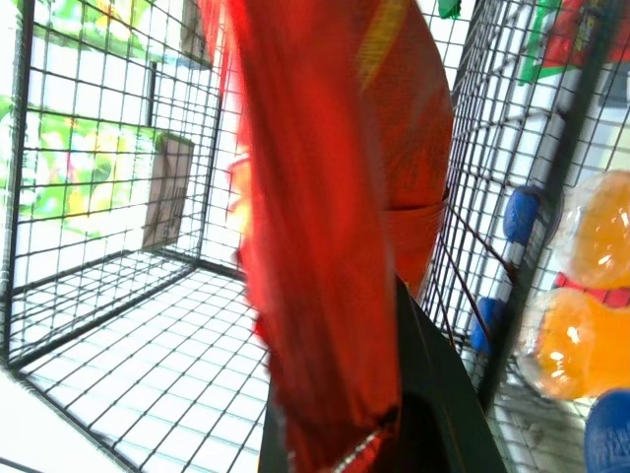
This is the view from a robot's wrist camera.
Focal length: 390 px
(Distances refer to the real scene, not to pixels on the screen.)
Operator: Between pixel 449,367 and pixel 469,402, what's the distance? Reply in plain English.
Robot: approx 0.6 cm
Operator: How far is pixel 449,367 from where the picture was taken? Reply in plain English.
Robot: Approximately 6.9 cm.
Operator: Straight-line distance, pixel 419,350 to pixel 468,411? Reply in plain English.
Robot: About 1.2 cm apart.
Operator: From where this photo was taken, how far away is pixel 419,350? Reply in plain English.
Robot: Estimated at 7.0 cm.
